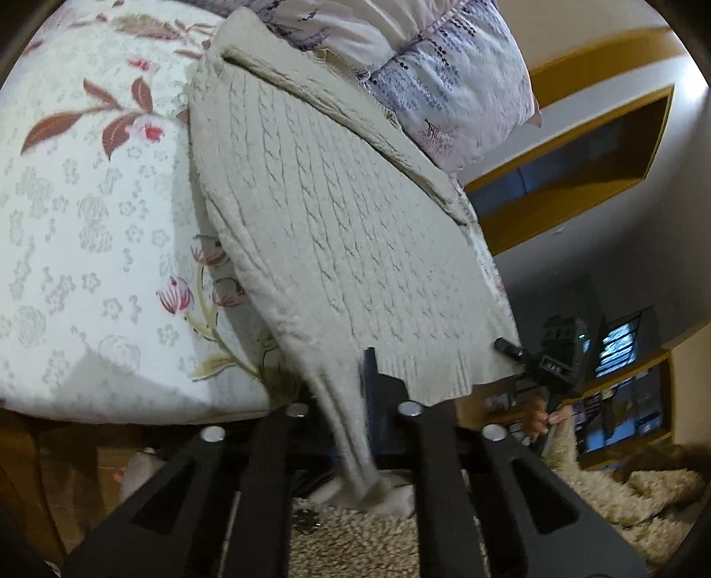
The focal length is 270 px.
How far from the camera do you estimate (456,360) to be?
0.728 feet

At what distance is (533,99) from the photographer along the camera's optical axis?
47.6 centimetres

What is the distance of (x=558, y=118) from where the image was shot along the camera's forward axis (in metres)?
0.589

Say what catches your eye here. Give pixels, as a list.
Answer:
- beige cable-knit sweater [338,214]
- shaggy beige rug [622,489]
- lit screen [618,347]
- floral bedspread [89,222]

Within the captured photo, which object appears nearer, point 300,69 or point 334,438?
point 334,438

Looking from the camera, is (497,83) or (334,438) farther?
(497,83)

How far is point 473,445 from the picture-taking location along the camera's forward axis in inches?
2.56

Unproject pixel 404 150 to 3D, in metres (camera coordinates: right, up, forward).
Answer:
(0.073, 0.204, 0.355)

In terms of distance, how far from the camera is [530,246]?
1.691 meters

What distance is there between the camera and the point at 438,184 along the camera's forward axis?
1.366 ft

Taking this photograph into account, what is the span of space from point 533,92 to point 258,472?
3.097ft

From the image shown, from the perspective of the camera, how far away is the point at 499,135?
543mm

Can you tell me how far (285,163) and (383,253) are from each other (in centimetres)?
9.0

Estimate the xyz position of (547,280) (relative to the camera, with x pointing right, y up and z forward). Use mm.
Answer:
(2092, 106, 2411)

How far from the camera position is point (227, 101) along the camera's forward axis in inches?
4.85

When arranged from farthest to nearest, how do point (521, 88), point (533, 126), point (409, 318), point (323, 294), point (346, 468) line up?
point (533, 126)
point (521, 88)
point (409, 318)
point (323, 294)
point (346, 468)

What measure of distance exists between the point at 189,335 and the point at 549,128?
43.17 inches

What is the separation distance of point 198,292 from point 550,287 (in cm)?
335.5
